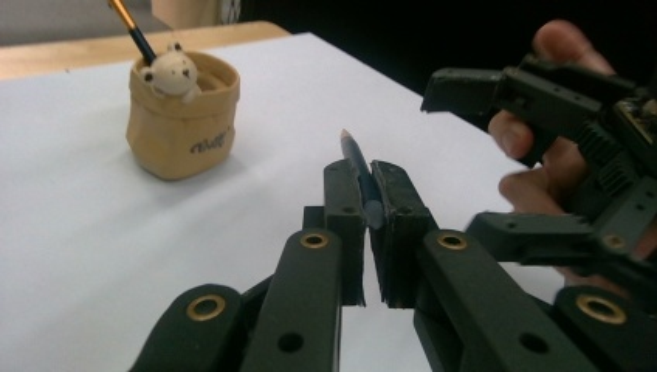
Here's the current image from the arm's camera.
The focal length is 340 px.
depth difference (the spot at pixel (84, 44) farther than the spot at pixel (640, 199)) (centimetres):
28.9
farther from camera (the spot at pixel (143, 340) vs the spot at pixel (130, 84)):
spot at pixel (130, 84)
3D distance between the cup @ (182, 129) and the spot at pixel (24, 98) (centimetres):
17.2
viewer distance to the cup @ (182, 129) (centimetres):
24.1
